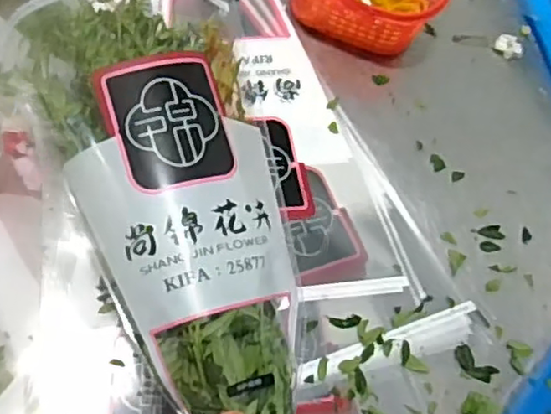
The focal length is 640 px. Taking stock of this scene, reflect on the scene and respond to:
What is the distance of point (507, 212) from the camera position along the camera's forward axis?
0.839m

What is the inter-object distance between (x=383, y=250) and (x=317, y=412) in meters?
0.212

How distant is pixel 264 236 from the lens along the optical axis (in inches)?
24.48

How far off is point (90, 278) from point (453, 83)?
54.8 centimetres

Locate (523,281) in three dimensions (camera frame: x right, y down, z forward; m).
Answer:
(0.298, 0.093, 0.811)

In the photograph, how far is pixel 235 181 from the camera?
621mm

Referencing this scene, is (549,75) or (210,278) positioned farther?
(549,75)

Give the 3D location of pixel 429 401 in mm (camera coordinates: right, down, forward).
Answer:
(170, 219, 729)

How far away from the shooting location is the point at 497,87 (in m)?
0.921

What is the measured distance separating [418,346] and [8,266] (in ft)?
2.052

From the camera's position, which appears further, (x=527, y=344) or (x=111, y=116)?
(x=527, y=344)

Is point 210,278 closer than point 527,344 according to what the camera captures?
Yes

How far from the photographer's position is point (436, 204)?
2.712 ft

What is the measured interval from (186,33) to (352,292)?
0.360 meters

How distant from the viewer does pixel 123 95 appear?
61.6 centimetres

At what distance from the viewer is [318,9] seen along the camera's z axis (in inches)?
33.84

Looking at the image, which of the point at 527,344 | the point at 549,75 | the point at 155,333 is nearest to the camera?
the point at 155,333

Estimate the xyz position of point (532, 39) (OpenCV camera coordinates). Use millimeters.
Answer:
(364, -235, 984)

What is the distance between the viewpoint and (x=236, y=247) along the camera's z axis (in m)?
0.595

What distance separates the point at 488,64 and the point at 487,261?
292 mm

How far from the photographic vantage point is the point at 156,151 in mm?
601

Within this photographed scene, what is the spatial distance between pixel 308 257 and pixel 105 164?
0.276 m

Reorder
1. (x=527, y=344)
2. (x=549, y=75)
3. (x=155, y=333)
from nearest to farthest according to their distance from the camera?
(x=155, y=333) < (x=527, y=344) < (x=549, y=75)
